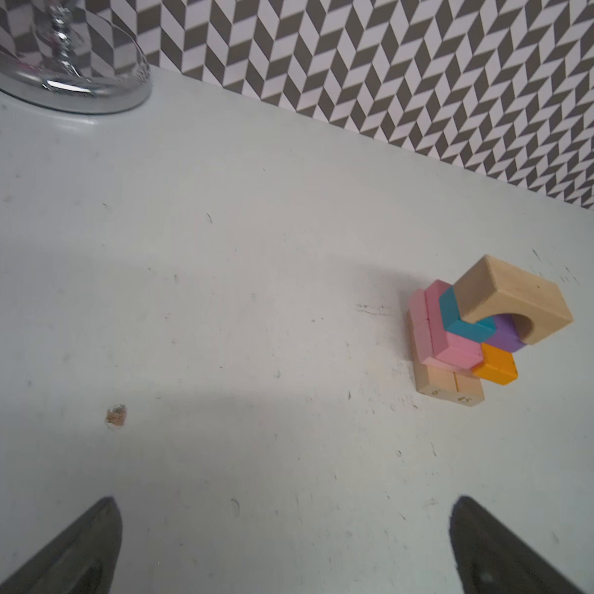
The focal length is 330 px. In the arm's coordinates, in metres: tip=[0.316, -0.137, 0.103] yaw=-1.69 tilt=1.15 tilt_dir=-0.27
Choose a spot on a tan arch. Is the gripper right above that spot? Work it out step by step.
Tan arch: at (508, 294)
Where the gripper would land: (219, 548)
Offset right in the picture ≈ 0.150 m
Offset up in the picture ≈ 0.120 m
Picture right, in the arm's axes = (cos(yaw), sin(yaw)) = (cos(-1.69), sin(-1.69)) = (-0.119, -0.993)
Picture up, in the arm's axes = (-sin(yaw), cos(yaw)) = (0.993, -0.119)
Move = offset right × picture right + offset up × picture up = 0.150 × (-0.119, -0.993) + 0.120 × (0.993, -0.119) = (0.101, -0.163) m
Target = tip + move = (0.316, -0.137) + (0.101, -0.163) = (0.417, -0.300) m
Length of the move = √(0.101² + (-0.163)²) = 0.192 m
Lined up (within 0.02 m)? 0.192 ≥ 0.02, so no
